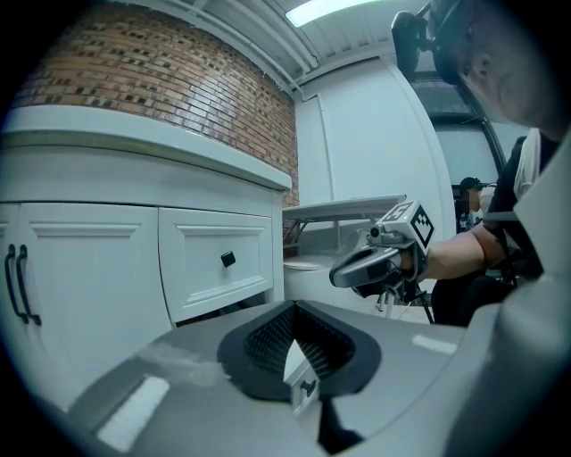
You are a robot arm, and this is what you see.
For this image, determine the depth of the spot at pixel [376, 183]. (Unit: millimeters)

966 mm

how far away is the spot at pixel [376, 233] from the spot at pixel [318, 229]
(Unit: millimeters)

1004 mm

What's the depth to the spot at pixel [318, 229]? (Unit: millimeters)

1212 mm

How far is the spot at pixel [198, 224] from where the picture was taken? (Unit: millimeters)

245 mm

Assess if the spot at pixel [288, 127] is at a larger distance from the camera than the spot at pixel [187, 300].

yep

